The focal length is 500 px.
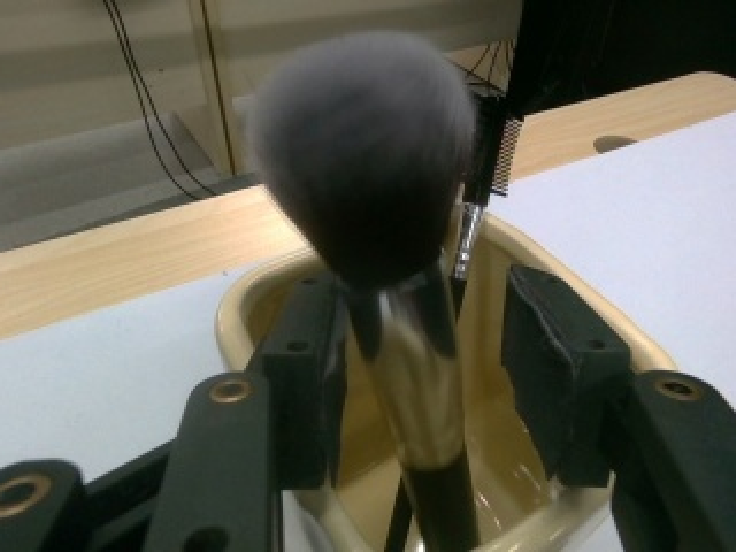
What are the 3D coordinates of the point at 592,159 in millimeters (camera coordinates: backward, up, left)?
(-372, 88, -169)

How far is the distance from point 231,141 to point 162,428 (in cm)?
134.3

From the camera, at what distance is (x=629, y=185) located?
1.147 ft

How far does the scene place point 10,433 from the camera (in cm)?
20.3

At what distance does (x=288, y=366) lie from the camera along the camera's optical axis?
0.073m

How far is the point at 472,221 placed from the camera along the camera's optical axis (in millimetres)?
134

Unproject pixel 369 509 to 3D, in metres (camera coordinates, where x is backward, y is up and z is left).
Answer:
(-0.188, -0.088, 0.000)

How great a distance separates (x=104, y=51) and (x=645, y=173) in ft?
3.833

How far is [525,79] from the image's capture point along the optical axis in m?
1.331

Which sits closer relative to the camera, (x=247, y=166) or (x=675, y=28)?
(x=675, y=28)

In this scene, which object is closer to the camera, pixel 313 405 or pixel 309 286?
pixel 313 405

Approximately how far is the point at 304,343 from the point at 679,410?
52 mm

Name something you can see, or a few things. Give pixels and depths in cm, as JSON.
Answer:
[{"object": "makeup brush", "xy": [396, 286], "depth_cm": 8.4}, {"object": "small comb brush", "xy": [488, 148], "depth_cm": 13.1}, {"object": "cream cup", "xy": [488, 403], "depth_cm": 17.7}]

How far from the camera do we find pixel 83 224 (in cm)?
133.6

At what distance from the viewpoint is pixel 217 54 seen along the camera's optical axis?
1272 mm

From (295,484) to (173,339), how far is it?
185 millimetres

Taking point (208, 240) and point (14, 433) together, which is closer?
point (14, 433)

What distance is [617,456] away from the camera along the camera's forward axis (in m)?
0.071
